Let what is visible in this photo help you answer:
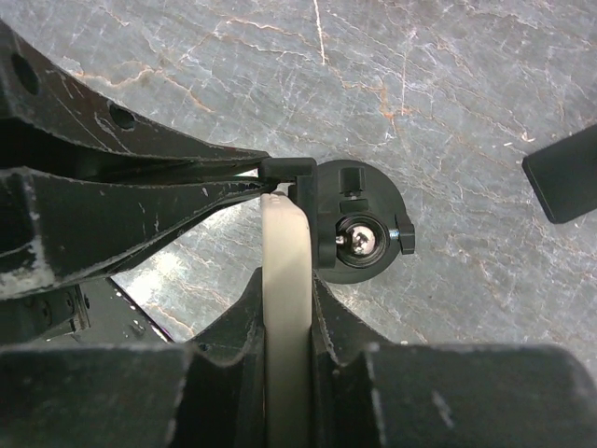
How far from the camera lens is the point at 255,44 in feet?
1.15

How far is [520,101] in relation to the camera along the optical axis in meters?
0.34

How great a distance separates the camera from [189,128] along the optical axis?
13.80 inches

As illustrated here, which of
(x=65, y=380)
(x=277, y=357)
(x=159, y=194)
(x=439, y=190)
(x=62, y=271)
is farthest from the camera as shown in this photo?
(x=439, y=190)

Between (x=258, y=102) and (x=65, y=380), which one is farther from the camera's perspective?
(x=258, y=102)

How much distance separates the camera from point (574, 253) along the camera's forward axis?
0.34 meters

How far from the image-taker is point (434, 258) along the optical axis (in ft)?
1.11

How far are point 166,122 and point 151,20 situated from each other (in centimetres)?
10.4

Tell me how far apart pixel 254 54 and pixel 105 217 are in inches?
12.30

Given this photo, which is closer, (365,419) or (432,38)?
(365,419)

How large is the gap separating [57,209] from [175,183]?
54 millimetres

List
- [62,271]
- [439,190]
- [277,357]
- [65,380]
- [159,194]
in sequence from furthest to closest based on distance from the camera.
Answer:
[439,190] > [159,194] > [277,357] > [62,271] > [65,380]

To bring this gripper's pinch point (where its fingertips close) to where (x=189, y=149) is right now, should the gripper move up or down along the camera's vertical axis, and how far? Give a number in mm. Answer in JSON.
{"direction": "up", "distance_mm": 46}

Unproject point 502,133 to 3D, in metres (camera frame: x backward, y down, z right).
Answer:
(-0.340, -0.086, 0.193)

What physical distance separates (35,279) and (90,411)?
0.04 m

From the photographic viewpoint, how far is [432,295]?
338 mm

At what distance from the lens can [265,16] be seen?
35.1 cm

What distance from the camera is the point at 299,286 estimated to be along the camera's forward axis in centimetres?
8.7

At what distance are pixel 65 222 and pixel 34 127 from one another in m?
0.02

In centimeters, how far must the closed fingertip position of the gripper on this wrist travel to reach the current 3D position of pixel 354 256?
3.6

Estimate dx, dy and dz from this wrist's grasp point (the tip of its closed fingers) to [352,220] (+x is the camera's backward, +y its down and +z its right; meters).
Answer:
(-0.022, -0.023, 0.028)

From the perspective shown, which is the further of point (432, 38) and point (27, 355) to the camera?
point (432, 38)

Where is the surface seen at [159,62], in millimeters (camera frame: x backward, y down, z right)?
(-353, -159, -134)

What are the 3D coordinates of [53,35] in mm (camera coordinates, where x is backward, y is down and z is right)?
(-358, -187, -241)

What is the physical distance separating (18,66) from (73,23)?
37.3 centimetres

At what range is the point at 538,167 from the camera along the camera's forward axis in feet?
1.09

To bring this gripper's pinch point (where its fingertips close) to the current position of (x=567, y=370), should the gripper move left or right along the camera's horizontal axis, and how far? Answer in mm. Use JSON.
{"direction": "right", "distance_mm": 26}
